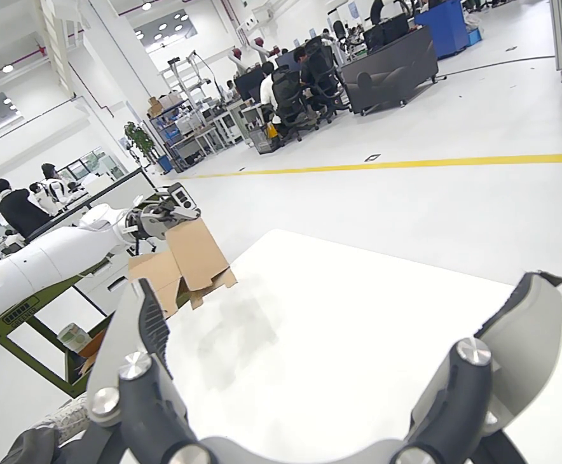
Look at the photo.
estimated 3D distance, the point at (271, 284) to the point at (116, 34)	167 inches
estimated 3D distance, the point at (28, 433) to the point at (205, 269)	21 inches
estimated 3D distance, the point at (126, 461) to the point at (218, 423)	7 inches
